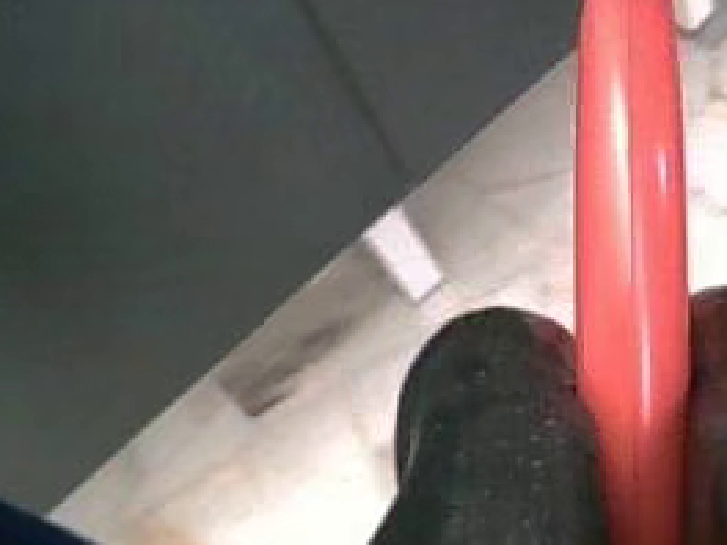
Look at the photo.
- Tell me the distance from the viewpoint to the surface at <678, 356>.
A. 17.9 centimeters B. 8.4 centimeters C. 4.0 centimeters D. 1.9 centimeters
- B.
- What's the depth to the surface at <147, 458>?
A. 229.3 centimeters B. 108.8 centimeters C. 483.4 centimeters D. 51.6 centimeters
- B.
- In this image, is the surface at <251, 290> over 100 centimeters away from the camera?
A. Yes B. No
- B.
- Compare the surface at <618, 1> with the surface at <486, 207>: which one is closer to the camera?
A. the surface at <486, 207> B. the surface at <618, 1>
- B.
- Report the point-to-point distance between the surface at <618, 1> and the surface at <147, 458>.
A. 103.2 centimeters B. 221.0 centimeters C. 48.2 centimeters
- A.
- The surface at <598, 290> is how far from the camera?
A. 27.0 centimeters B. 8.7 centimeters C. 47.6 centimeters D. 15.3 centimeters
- B.
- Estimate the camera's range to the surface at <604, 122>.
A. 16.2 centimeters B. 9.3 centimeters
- B.
